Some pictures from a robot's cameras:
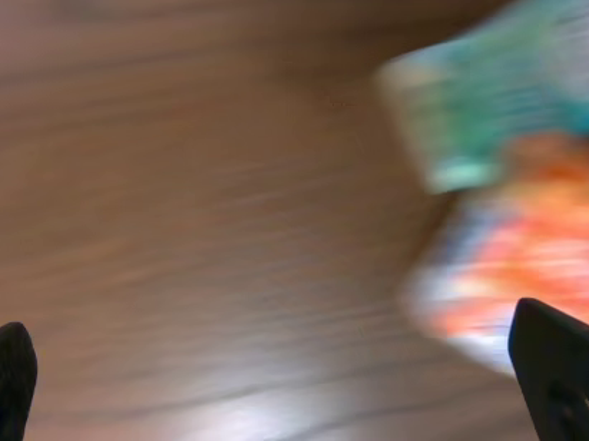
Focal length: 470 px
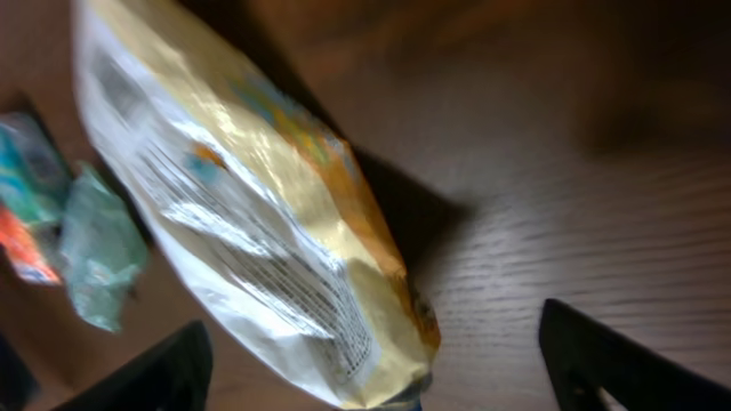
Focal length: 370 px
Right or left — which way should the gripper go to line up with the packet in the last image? left
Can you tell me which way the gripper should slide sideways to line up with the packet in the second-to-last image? right
